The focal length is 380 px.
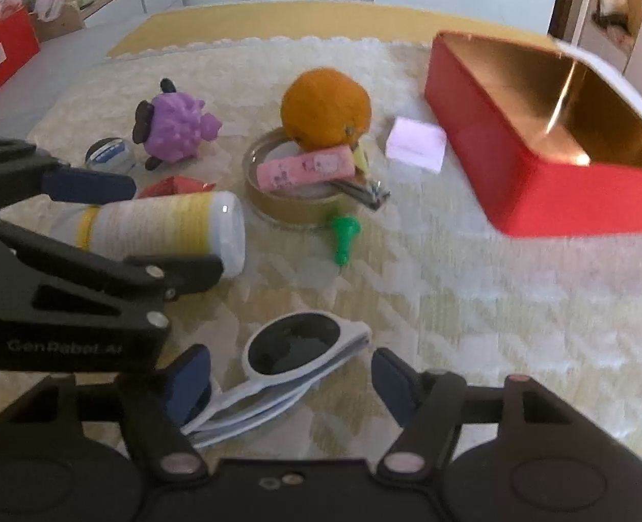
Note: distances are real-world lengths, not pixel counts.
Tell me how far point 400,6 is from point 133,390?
1.975ft

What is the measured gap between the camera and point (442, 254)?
0.701 ft

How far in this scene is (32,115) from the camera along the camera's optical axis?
0.336 meters

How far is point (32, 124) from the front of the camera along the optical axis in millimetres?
321

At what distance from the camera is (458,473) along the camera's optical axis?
2.06 inches

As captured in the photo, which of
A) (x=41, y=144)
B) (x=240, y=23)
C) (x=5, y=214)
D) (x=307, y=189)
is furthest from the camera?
(x=240, y=23)

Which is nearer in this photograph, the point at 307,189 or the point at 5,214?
the point at 307,189

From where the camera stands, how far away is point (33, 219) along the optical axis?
23.1 centimetres

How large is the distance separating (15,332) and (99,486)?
0.052 m

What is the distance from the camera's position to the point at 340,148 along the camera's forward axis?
0.195 m

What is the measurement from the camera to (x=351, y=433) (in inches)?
6.18

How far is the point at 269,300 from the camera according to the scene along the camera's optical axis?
0.642ft

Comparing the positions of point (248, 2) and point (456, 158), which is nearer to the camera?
point (456, 158)

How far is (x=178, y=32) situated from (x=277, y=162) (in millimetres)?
390

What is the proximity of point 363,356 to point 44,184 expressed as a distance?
178mm

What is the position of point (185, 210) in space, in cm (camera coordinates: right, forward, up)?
(-6.3, 17.0, 2.4)

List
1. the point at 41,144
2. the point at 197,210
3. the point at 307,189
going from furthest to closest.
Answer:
the point at 41,144, the point at 307,189, the point at 197,210

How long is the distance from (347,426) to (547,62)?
372 mm

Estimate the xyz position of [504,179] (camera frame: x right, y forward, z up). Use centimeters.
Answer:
(10.9, 20.3, 4.8)

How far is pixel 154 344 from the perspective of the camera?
0.105 metres

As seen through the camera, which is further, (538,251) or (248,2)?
(248,2)

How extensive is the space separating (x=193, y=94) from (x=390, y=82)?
0.613ft

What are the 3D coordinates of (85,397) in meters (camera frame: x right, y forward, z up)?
(-0.056, 0.074, -0.033)
